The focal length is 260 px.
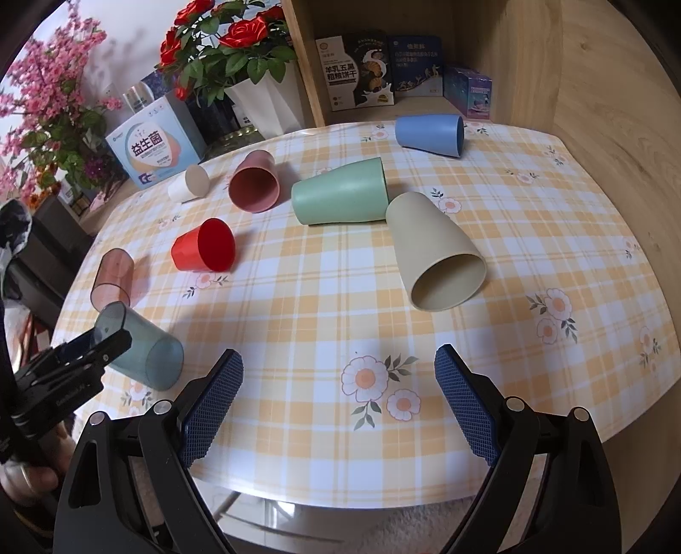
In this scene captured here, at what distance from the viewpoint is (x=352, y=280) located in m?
0.263

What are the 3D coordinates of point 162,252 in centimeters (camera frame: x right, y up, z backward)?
(-28.5, 5.0, -36.3)

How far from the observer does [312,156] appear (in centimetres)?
42.4

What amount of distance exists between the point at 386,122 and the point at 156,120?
576 millimetres

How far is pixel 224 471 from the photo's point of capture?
174 mm

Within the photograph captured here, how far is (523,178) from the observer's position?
311 millimetres

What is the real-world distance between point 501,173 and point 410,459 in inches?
15.70

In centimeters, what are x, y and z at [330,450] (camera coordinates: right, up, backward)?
(-0.4, -13.1, -17.7)

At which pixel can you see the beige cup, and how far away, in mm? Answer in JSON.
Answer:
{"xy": [439, 256], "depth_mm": 178}

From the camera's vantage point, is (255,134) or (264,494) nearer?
(264,494)

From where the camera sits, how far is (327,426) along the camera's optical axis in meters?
0.189

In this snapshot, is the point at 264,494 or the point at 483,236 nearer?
the point at 264,494

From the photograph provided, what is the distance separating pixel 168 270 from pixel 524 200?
0.521 metres

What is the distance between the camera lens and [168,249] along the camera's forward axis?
363 millimetres

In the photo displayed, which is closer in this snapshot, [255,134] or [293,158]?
[293,158]

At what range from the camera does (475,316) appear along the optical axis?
0.216 m

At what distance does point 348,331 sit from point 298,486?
144 millimetres

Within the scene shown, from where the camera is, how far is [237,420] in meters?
0.201
